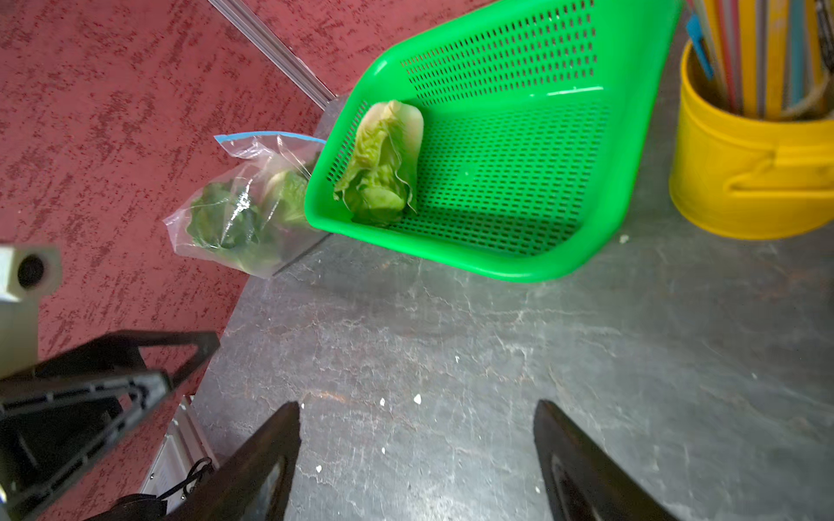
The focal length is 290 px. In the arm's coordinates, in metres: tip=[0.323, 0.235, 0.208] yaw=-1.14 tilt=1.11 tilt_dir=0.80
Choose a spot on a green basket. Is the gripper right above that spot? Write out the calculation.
Green basket: at (528, 82)
Spot straight below the gripper: (557, 432)
Error right in the image ≈ 0.053 m (measured parallel to the ground, though from here the point appears left of the landing spot)
Error up in the image ≈ 0.335 m
Image right, in the arm's axes = (cos(yaw), sin(yaw)) = (cos(-1.14), sin(-1.14)) = (0.418, -0.909)
Image up, in the arm's axes = (-sin(yaw), cos(yaw)) = (0.909, 0.418)
Move = error right · image right + error up · image up = 0.053 · (0.418, -0.909) + 0.335 · (0.909, 0.418) = (0.327, 0.092) m
Target = tip + move = (0.323, 0.235) + (0.327, 0.092) = (0.650, 0.327) m
Distance to move = √(0.327² + 0.092²) = 0.340 m
Lined up (within 0.02 m)? 0.340 ≥ 0.02, so no
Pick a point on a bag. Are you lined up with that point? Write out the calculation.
Bag: at (239, 225)
Spot straight below the gripper: (557, 432)
Error right in the image ≈ -0.332 m
Error up in the image ≈ 0.234 m
Image right, in the arm's axes = (cos(yaw), sin(yaw)) = (cos(-1.14), sin(-1.14)) = (0.418, -0.909)
Image up, in the arm's axes = (-sin(yaw), cos(yaw)) = (0.909, 0.418)
Move = error right · image right + error up · image up = -0.332 · (0.418, -0.909) + 0.234 · (0.909, 0.418) = (0.074, 0.400) m
Target = tip + move = (0.323, 0.235) + (0.074, 0.400) = (0.397, 0.635) m
Distance to move = √(0.074² + 0.400²) = 0.407 m
Lined up (within 0.02 m)? 0.407 ≥ 0.02, so no
